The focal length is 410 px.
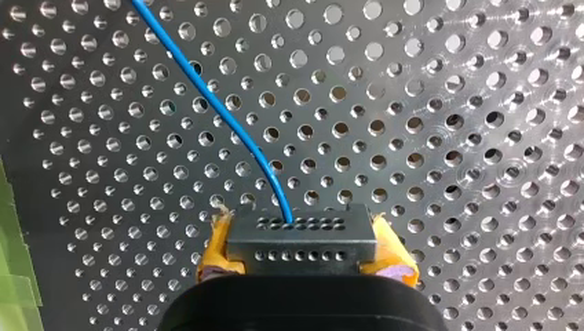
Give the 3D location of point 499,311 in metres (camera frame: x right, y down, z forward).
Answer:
(0.126, 0.082, 0.255)

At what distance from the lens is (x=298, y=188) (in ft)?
0.814

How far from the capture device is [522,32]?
20.4 cm

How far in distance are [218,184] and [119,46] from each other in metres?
0.096

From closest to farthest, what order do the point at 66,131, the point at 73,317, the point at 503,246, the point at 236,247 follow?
1. the point at 236,247
2. the point at 503,246
3. the point at 66,131
4. the point at 73,317

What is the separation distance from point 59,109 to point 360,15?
186 mm

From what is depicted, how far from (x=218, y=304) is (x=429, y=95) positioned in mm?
175

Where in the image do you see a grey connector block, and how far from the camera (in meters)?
(300, 240), 0.118 meters

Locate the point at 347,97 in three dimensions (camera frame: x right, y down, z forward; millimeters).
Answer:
(30, -44, 227)

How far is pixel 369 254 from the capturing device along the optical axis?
0.392 ft

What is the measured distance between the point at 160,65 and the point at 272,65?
2.55 inches

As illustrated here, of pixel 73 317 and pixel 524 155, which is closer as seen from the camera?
pixel 524 155

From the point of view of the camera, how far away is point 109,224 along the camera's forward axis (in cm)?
27.7

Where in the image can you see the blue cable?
[207, 97]

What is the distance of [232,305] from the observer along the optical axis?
84 mm

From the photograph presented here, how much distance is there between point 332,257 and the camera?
0.120 meters

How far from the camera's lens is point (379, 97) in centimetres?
22.5

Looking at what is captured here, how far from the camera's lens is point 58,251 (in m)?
0.291

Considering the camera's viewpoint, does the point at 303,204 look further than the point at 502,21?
Yes
